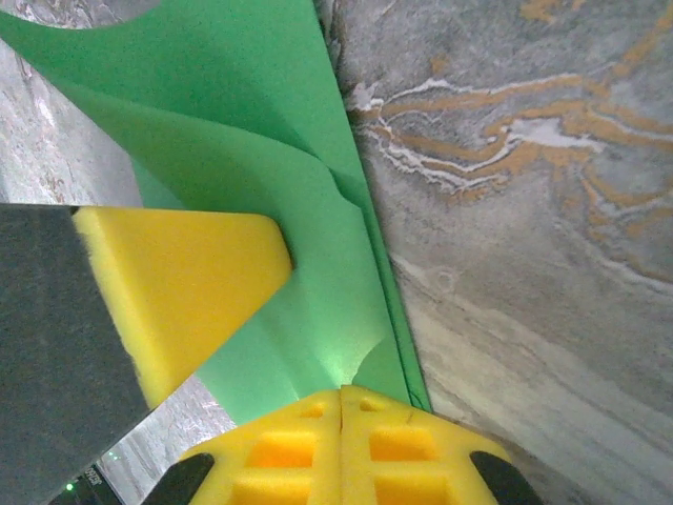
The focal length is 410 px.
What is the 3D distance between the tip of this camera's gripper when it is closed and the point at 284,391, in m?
0.02

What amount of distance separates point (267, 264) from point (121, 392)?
0.115ft

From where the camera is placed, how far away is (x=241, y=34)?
0.273ft

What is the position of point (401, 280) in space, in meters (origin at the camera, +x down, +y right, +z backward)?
(0.005, 0.012, -0.077)

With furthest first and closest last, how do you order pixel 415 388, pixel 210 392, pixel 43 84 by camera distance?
pixel 43 84 → pixel 210 392 → pixel 415 388

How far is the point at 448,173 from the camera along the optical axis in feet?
0.21

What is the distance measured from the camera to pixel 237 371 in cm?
12.3

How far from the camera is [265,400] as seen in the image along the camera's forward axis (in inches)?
4.58

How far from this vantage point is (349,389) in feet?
0.29

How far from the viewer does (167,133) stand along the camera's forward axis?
0.11 meters

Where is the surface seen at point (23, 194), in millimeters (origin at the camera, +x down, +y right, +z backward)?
(-37, -196, -254)

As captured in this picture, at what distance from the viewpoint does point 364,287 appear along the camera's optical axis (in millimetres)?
80

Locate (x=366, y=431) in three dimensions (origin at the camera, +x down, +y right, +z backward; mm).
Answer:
(31, 5, -70)

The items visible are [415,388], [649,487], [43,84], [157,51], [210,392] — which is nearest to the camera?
[649,487]

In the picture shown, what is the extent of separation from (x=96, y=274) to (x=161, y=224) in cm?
1.3

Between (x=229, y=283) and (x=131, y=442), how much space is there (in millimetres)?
206

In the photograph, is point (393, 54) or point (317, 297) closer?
point (393, 54)

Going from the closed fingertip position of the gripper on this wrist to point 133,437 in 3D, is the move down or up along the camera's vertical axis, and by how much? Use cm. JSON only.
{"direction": "down", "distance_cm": 6.7}

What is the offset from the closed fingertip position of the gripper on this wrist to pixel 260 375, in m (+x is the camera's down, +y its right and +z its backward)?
(-0.001, -0.023, -0.021)

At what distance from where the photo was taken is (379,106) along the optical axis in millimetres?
70

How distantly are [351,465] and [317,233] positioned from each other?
0.04 metres

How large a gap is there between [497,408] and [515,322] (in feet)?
0.06

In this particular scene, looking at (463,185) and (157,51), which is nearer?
(463,185)

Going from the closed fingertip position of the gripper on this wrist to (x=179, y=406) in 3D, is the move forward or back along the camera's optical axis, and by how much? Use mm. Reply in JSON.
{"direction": "forward", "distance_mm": 74}

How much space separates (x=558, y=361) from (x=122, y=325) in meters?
0.07

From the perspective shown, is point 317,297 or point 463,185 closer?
point 463,185

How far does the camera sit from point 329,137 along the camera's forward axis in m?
0.08
